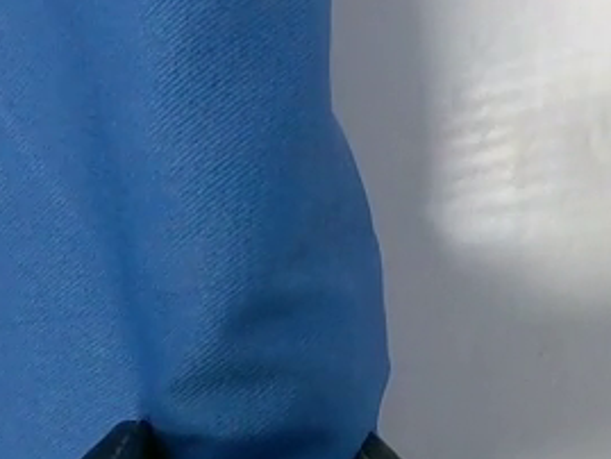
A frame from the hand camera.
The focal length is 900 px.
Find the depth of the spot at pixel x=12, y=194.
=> 16.9 cm.
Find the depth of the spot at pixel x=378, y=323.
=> 14.3 cm.
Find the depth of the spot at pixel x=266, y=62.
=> 13.0 cm.
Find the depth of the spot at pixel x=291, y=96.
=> 13.2 cm.
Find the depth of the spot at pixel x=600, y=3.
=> 17.3 cm.
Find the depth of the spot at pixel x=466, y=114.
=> 18.1 cm.
